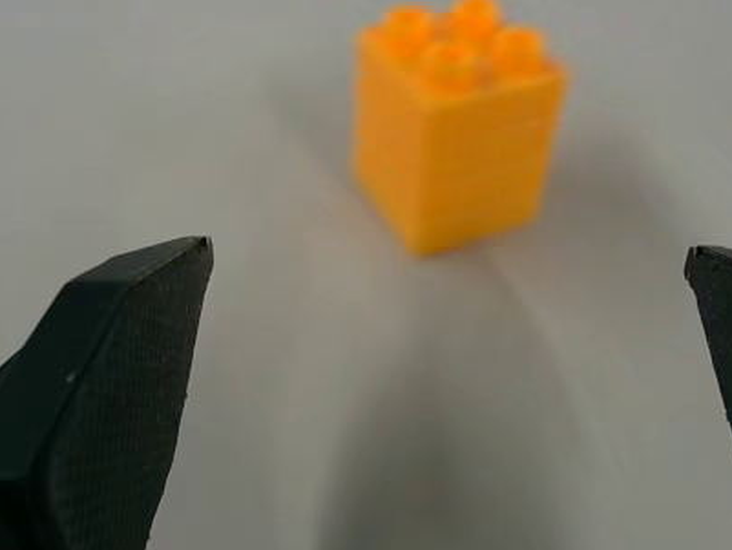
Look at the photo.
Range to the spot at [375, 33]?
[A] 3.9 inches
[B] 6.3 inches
B
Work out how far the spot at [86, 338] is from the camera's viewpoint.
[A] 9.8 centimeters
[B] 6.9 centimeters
B
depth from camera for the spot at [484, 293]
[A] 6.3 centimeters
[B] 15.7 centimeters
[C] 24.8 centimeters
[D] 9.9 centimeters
B
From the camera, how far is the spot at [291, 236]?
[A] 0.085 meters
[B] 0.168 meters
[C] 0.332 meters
B
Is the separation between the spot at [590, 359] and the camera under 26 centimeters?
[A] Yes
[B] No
A
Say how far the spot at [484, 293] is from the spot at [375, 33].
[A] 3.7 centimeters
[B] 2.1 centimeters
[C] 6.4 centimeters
C
